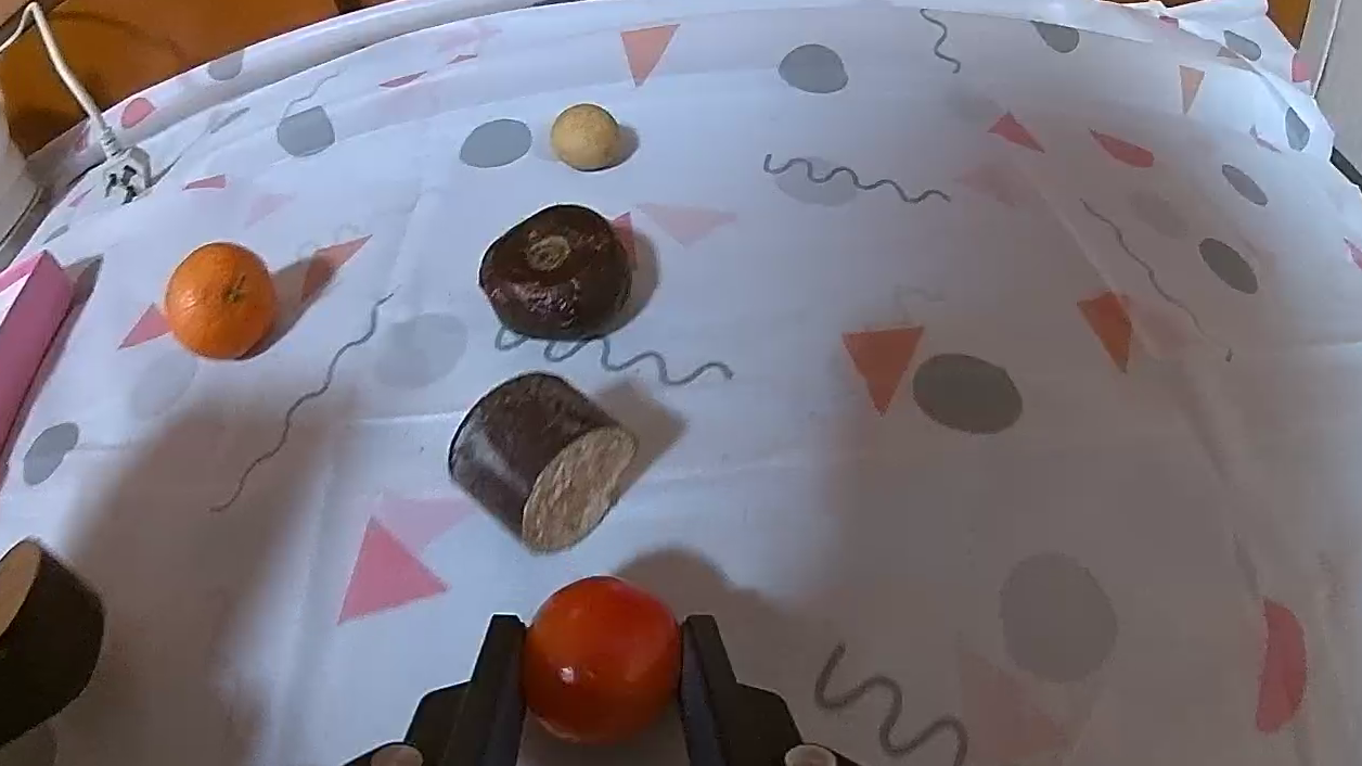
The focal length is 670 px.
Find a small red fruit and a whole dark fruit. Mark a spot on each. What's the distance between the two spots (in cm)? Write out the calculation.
Small red fruit: at (600, 660), depth ≈ 10.7 cm
Whole dark fruit: at (556, 285), depth ≈ 17.1 cm
Gap in the image plane ≈ 7.9 cm
Depth gap = 17.1 - 10.7 = 6.4 cm
Total distance = sqrt(gap in the image plane^2 + depth gap^2) = sqrt(7.9^2 + 6.4^2) = 10.2 cm
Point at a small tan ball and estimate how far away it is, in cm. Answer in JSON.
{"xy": [586, 136], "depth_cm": 22.4}
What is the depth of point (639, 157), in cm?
23.6
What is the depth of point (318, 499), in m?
0.17
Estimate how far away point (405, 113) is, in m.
0.27
